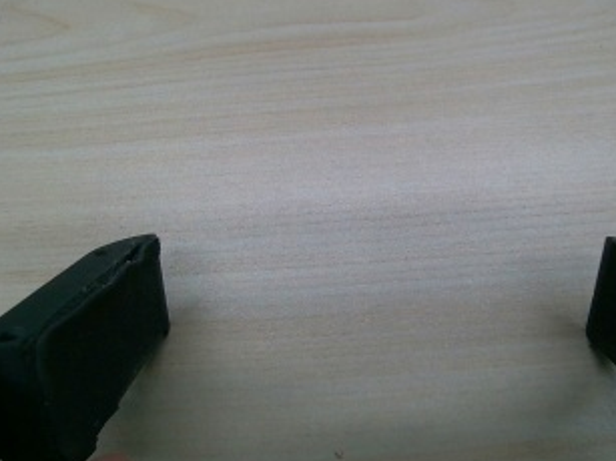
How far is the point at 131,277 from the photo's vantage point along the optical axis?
0.076m

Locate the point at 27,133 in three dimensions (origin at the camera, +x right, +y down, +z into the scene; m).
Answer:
(-0.079, -0.028, 0.128)

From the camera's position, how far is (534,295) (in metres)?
0.097

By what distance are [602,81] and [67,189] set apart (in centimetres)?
15.5

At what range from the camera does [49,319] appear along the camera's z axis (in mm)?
60

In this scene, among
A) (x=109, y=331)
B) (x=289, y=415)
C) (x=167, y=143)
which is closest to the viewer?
(x=109, y=331)

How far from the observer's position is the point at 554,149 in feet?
0.373

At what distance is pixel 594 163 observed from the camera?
0.364 feet

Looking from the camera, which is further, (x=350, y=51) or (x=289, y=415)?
(x=350, y=51)

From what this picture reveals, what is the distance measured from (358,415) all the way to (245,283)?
3.9cm

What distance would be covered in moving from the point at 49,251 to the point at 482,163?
0.113 m

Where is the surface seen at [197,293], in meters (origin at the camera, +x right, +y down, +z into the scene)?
(-0.026, 0.015, 0.104)

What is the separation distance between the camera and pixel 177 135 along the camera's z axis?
0.407 feet

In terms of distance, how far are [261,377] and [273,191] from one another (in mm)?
46

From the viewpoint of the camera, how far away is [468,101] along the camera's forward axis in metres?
0.123

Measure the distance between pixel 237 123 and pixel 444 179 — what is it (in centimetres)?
5.9

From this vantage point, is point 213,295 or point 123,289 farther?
point 213,295

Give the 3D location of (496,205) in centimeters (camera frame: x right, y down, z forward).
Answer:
(4.8, -0.6, 10.8)

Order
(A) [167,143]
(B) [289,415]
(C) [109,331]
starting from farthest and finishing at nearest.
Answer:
1. (A) [167,143]
2. (B) [289,415]
3. (C) [109,331]

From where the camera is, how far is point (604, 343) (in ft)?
0.274

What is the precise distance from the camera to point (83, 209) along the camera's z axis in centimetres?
11.6

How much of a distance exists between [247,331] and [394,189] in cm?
5.1

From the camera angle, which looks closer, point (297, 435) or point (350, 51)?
point (297, 435)
